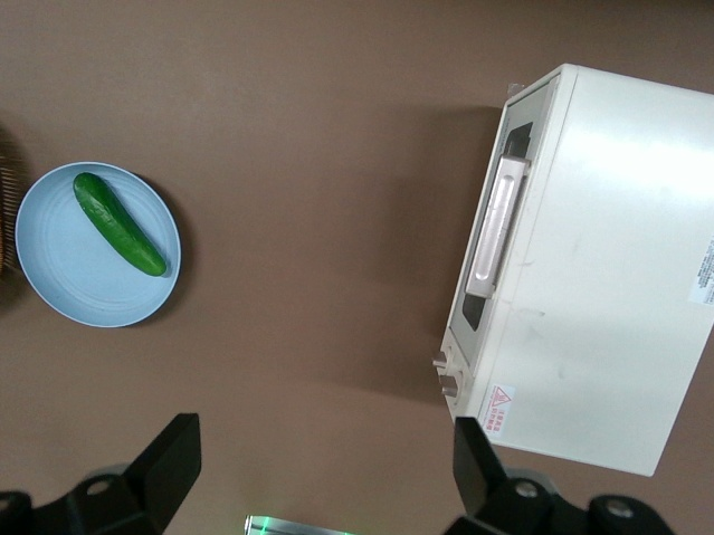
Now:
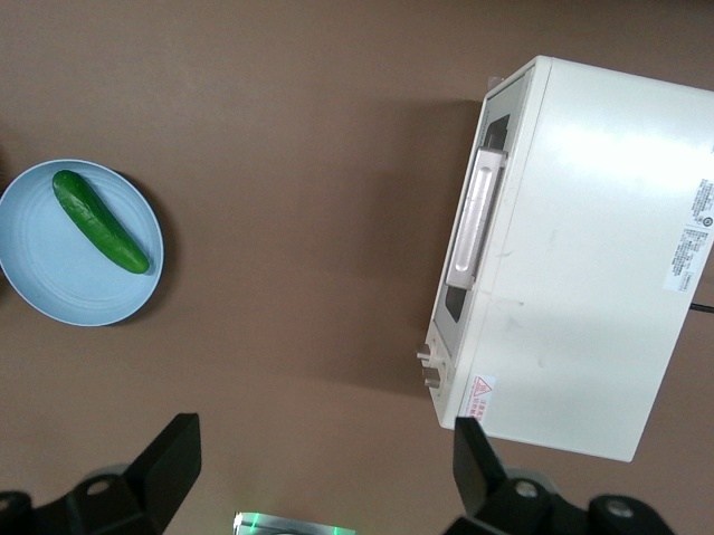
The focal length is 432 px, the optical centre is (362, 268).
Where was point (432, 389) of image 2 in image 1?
[449, 397]
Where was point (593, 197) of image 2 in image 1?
[618, 207]
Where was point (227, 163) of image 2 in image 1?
[245, 167]
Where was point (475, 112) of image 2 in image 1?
[495, 118]
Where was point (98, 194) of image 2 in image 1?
[117, 197]
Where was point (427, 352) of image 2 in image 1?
[443, 359]
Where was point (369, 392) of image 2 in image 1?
[382, 398]
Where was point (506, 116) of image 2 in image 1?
[528, 124]
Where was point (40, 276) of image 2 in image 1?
[59, 277]
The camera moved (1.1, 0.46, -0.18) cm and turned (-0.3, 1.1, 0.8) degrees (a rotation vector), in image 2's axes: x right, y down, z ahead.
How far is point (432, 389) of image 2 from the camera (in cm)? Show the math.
In image 1: (449, 397)
Lens distortion: small
Without the rotation = (449, 397) rotated by (0.3, -1.1, -0.8) degrees = (442, 393)
Parallax in x = 442 - 432 = 10 px
Pixels from centre = 442 - 362 = 80 px
Depth = (focal length × move right - pixels from centre × move ahead) / parallax = (432 × 1.1 - 80 × (-0.18)) / 10 = (475.2 - (-14.4)) / 10 = 489.6 / 10 = 49.0 cm
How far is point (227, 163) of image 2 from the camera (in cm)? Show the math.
In image 1: (245, 167)
Lens distortion: small
Without the rotation = (245, 167) rotated by (0.3, -1.1, -0.8) degrees = (234, 166)
Parallax in x = 234 - 227 = 7 px, too small to triangulate
Depth ≈ 58.1 cm
